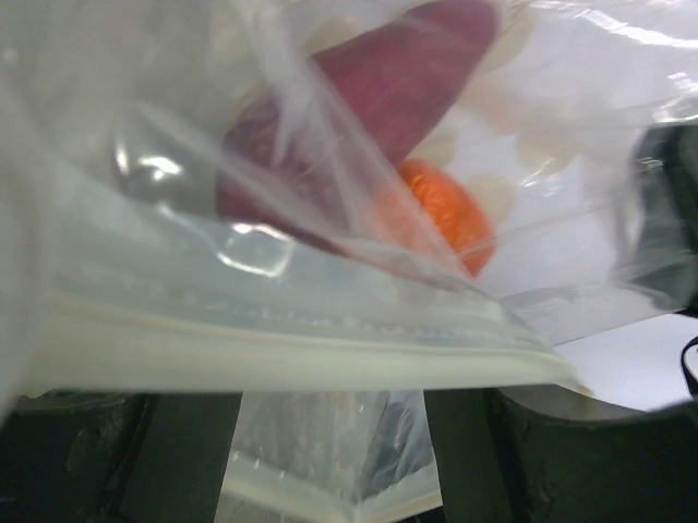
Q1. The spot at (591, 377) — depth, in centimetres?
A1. Roughly 52.9 centimetres.

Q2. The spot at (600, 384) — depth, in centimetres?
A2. Roughly 52.5 centimetres.

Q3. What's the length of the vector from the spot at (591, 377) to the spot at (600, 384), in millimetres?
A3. Roughly 12 millimetres in a straight line.

